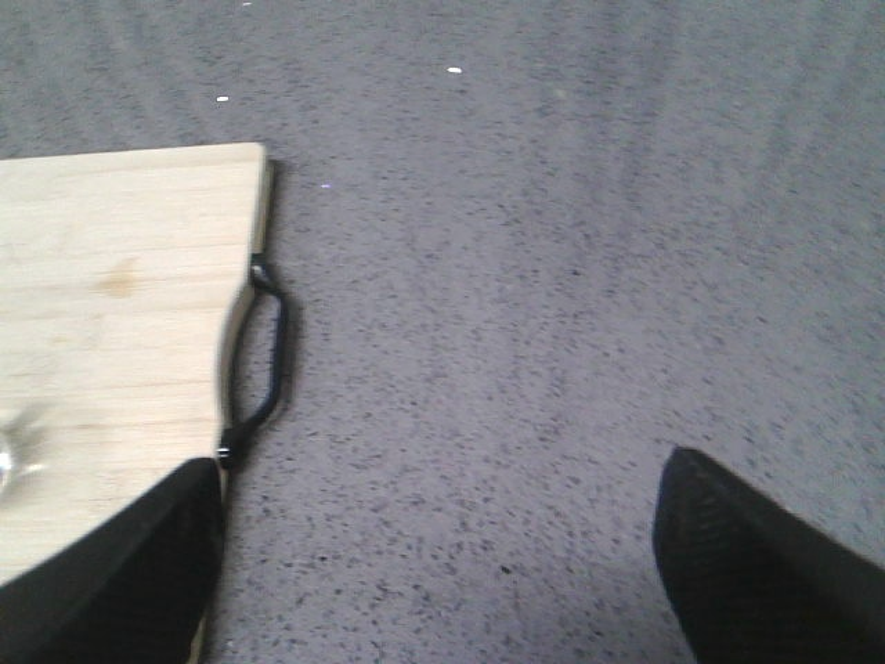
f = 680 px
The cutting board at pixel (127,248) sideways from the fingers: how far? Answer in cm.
left: 16.2 cm
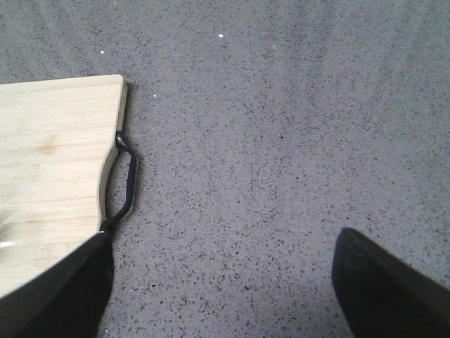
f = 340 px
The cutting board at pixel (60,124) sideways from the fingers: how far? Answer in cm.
left: 16.7 cm
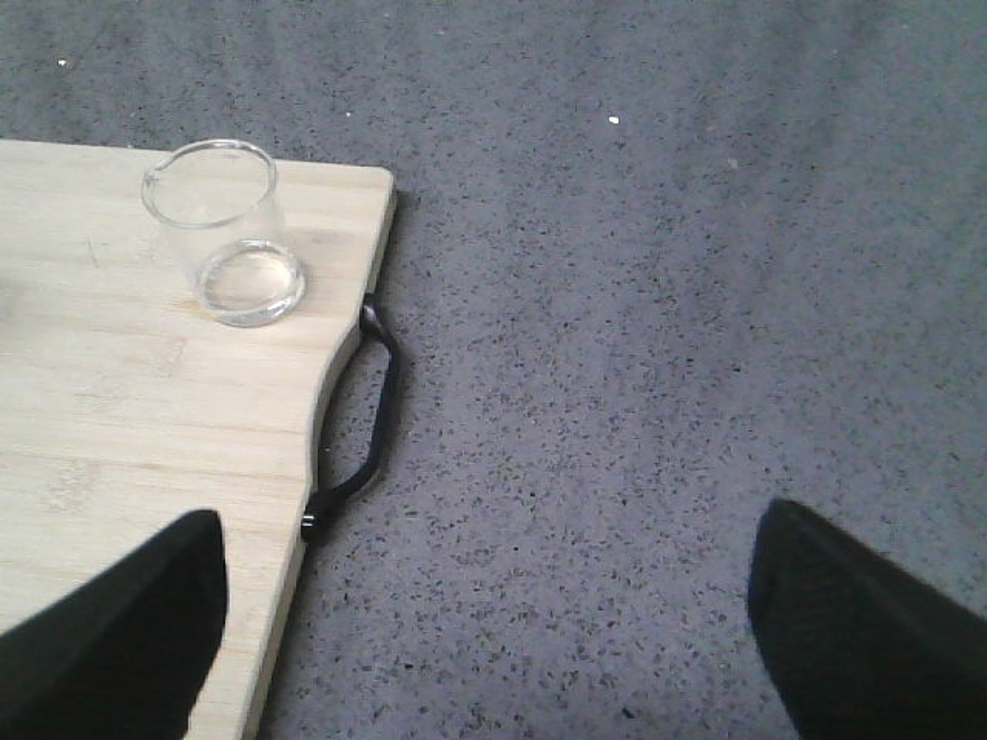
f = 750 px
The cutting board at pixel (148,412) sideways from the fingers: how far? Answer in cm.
left: 13.2 cm
